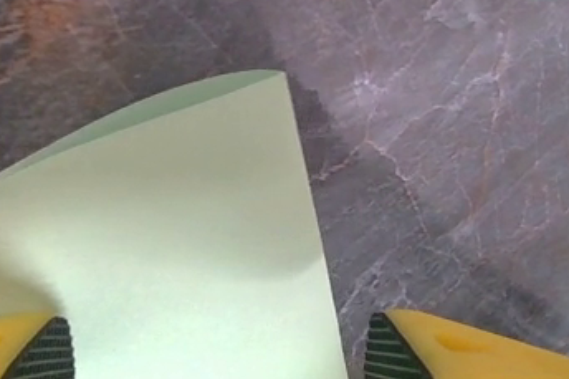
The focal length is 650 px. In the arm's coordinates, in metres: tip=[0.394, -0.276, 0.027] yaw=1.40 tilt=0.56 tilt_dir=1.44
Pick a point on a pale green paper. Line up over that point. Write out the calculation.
Pale green paper: pixel (164, 222)
Going straight down, the gripper lands at: (181, 298)
Offset right in the picture ~ -0.003 m
Offset up in the picture ~ 0.015 m
Picture right, in the arm's axes = (cos(yaw), sin(yaw)) = (cos(1.40), sin(1.40)) = (0.170, 0.985)
Picture up, in the arm's axes = (-sin(yaw), cos(yaw)) = (-0.985, 0.170)
Move = offset right * picture right + offset up * picture up = -0.003 * (0.170, 0.985) + 0.015 * (-0.985, 0.170) = (-0.015, 0.000) m
New position = tip + move = (0.394, -0.276) + (-0.015, 0.000) = (0.379, -0.276) m
Distance to move = sqrt((-0.015)**2 + 0.000**2) = 0.015 m
Already lined up (within 0.02 m)? 0.015 < 0.02, so yes
